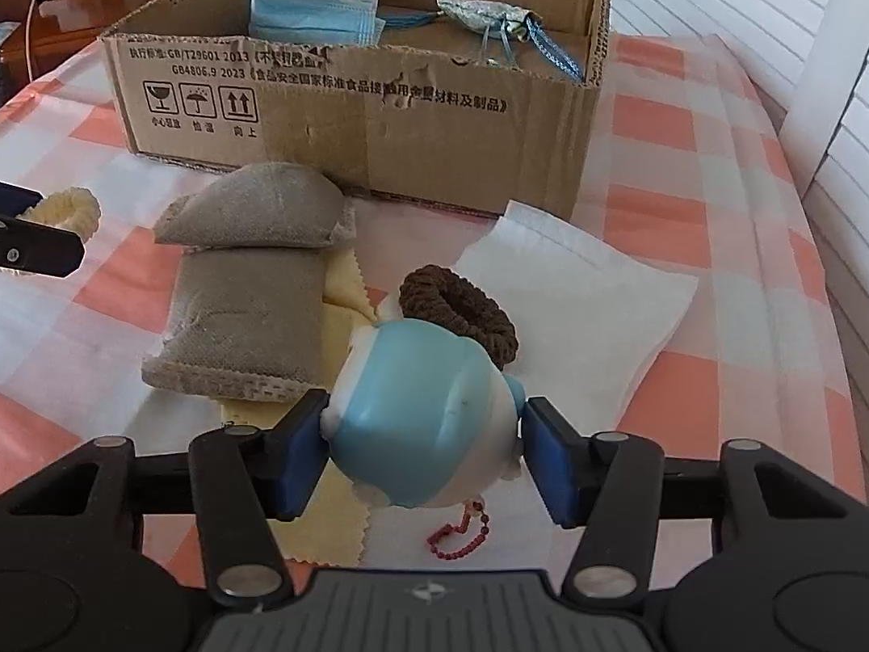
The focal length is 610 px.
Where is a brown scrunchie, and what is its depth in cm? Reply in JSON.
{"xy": [433, 294], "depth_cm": 21.7}
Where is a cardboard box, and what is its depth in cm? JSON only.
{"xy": [410, 115], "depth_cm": 26.0}
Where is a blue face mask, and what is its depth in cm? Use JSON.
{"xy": [294, 6], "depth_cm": 35.5}
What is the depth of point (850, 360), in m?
0.355
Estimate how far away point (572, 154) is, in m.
0.258
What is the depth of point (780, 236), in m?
0.305
